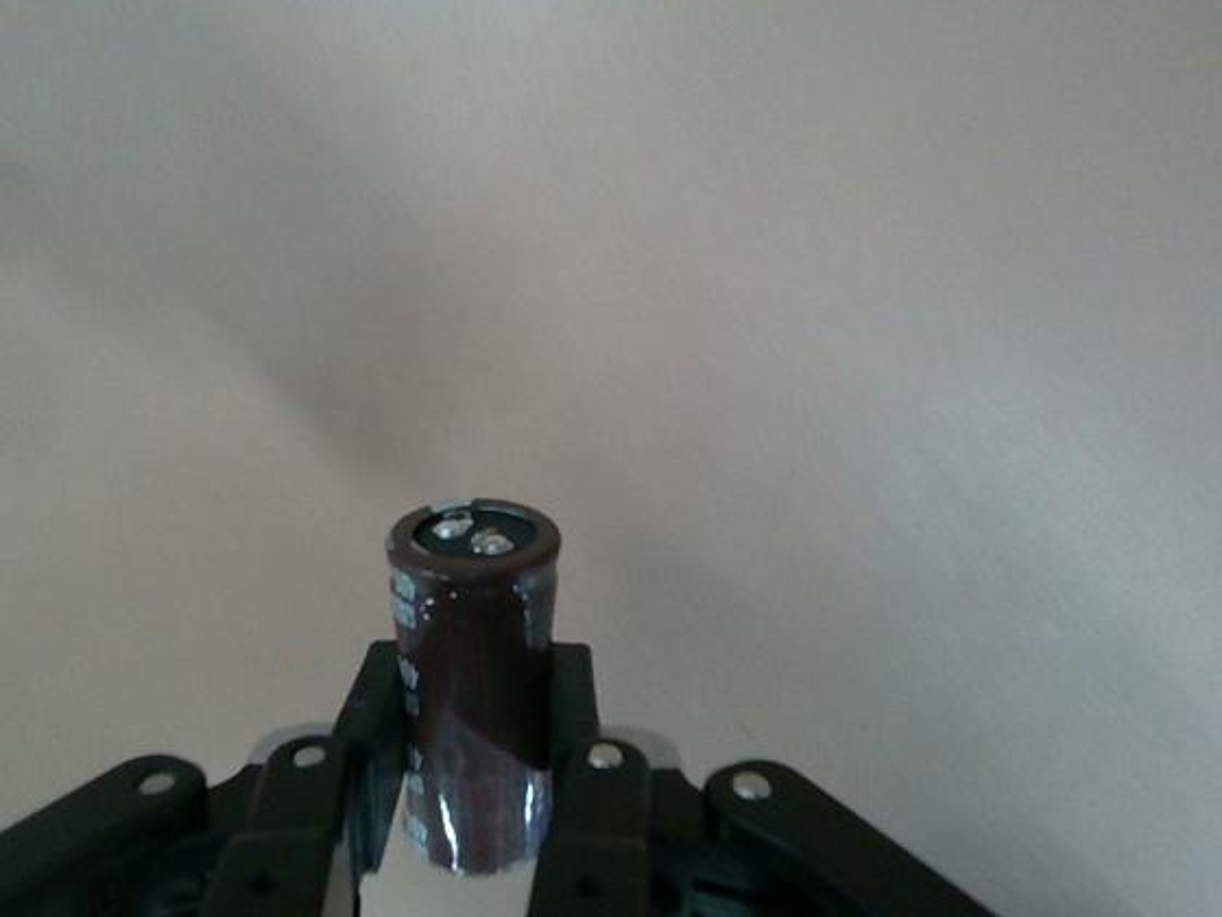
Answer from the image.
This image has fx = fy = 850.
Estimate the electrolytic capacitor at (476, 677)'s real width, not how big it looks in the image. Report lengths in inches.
about 1.0 inches
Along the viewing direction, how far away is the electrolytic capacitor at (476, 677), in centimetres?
about 13.7 centimetres
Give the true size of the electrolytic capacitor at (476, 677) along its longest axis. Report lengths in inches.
about 2.6 inches
